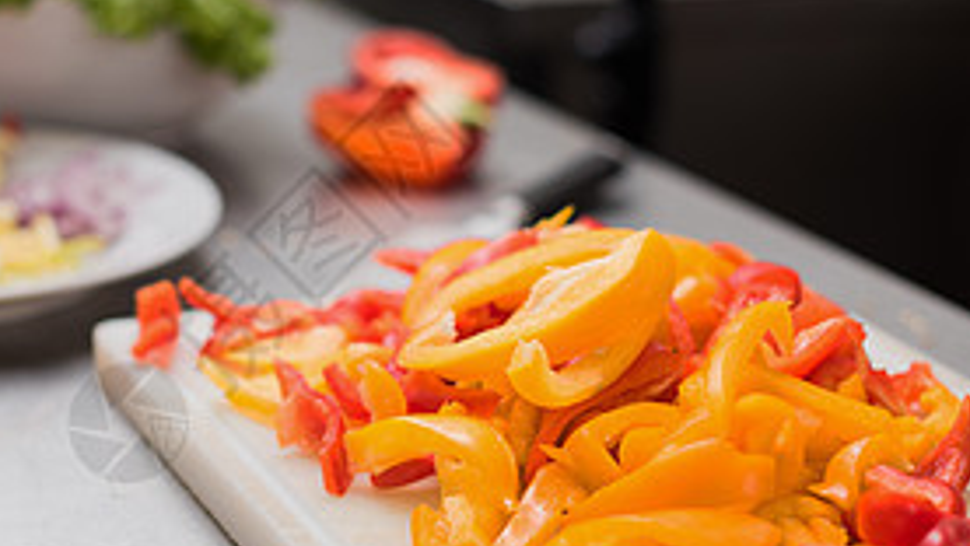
Input: Estimate the distance between the camera and the sliced yellow bell pepper at (555, 306).
Output: 84.0 cm
Input: please estimate depth for pixel (754, 400)
Output: 81.4 cm
Input: nearer the camera? pixel (19, 316) or pixel (782, 78)
Output: pixel (19, 316)
Input: Does pixel (71, 505) fall at a range of less than 60 cm from the camera? (Y/N)
Output: N
Input: How much is the distance from pixel (782, 78) to the sliced yellow bell pepper at (555, 306)?
Output: 76.9 cm
